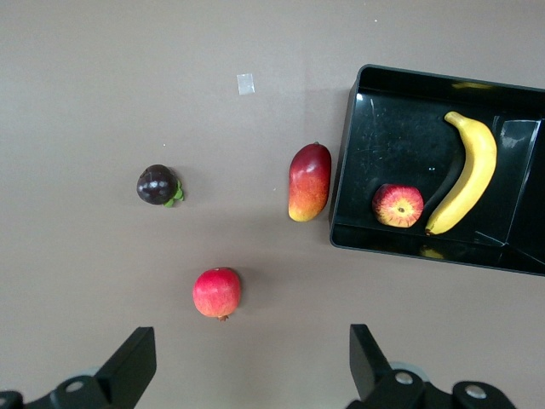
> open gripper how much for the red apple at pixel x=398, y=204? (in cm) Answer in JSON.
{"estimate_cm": 7.4}
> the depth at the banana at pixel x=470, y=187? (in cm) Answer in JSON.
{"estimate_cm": 50.1}
